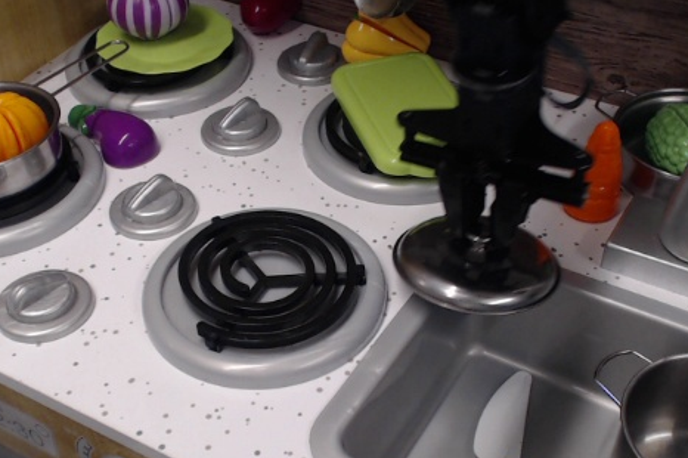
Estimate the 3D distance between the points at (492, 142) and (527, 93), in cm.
2.8
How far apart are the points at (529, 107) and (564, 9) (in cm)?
5.0
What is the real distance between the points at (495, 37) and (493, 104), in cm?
3.6
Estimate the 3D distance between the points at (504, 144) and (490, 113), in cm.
1.8
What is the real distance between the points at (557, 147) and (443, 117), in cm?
6.1
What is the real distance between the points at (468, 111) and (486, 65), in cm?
2.9
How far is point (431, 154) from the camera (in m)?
0.47
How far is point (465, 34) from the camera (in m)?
0.40
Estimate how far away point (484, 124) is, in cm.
43.1
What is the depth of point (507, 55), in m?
0.40
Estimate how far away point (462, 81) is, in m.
0.41
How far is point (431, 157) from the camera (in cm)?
47.4
